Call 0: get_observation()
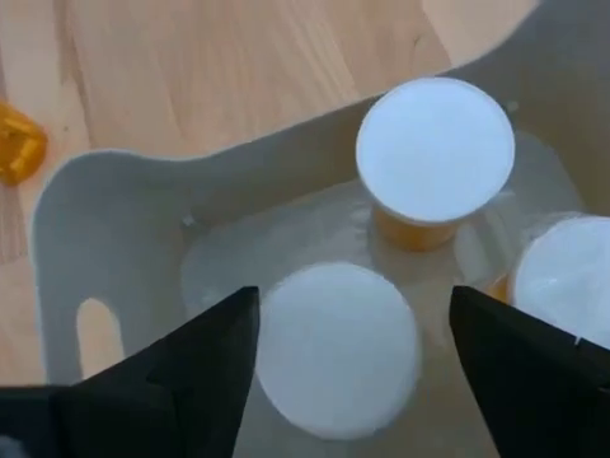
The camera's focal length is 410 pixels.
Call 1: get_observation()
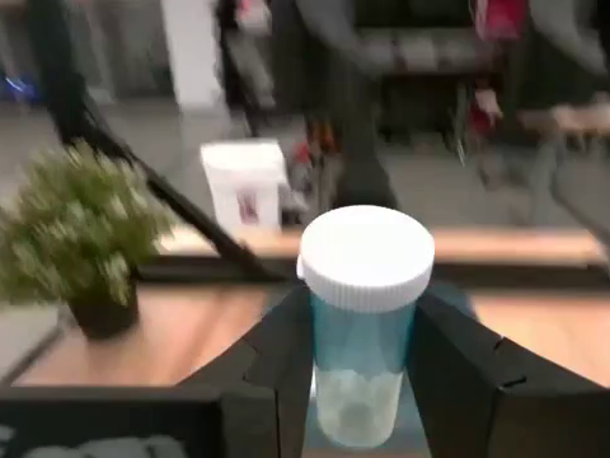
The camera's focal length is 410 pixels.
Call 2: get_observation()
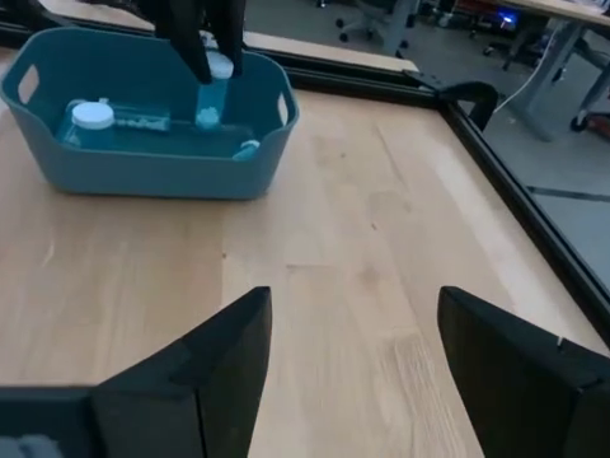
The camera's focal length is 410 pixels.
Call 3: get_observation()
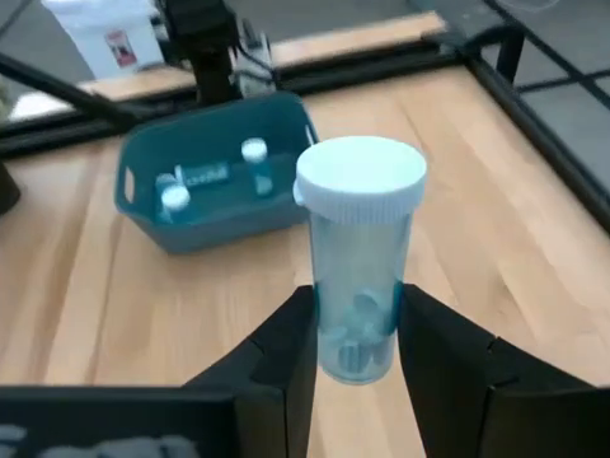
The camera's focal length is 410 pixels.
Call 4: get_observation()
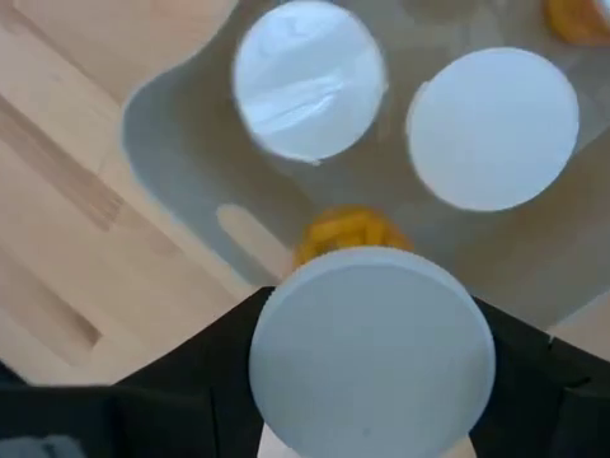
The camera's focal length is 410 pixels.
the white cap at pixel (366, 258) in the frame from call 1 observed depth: 70 millimeters.
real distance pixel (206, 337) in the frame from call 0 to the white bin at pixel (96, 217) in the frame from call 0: 85 millimeters.
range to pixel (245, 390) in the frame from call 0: 91 millimeters.
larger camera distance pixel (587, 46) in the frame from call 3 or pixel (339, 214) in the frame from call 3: Pixel (587, 46) in the frame from call 3.
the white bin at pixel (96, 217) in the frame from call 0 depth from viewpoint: 137 millimeters.
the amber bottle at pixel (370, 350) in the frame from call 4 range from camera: 72 millimeters.
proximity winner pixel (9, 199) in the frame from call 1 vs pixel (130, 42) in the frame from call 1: Pixel (9, 199) in the frame from call 1.
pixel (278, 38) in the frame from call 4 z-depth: 120 millimeters.
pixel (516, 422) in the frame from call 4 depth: 68 millimeters.
